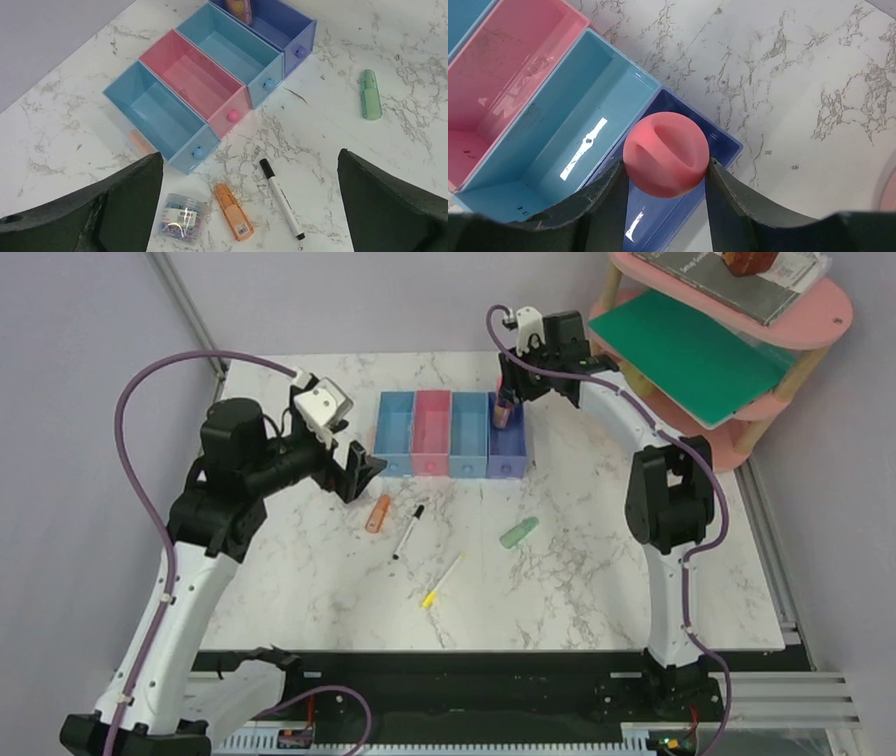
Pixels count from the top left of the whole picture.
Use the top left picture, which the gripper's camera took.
Operator: How far do the fingertips need to slide left or right to match up with the orange eraser located at (235,211), in cm?
Robot: left 2.2
Operator: How far forward until the jaws are level with the orange eraser located at (235,211), in cm? Leave out the unit.
Robot: 9.9
